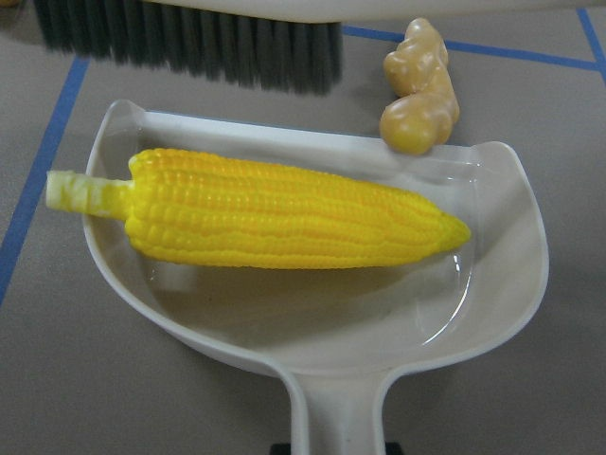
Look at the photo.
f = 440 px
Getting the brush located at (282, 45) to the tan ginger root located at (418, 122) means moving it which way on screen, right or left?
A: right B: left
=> A
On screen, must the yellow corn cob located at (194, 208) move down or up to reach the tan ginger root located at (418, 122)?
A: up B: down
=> A
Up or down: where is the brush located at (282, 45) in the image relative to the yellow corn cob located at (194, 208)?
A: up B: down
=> A
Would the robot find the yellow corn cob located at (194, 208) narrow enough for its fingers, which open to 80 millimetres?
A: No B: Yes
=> B
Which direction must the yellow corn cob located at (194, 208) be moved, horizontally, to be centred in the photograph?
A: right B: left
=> A
